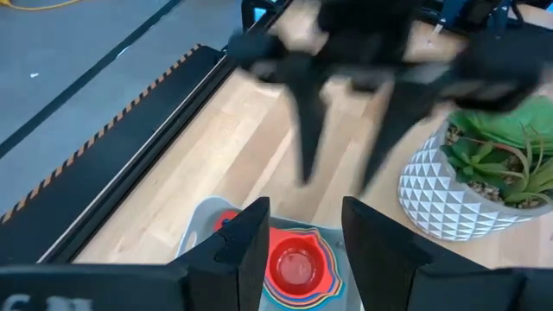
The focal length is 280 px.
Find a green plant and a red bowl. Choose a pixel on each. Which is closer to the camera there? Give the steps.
Green plant: at (477, 160), depth ≈ 27.2 cm
Red bowl: at (296, 262), depth ≈ 30.1 cm
Depths: 27.2 < 30.1
Closer to the camera: green plant
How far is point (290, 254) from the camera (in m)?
0.30
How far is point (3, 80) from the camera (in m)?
1.59
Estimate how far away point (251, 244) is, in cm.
7.0
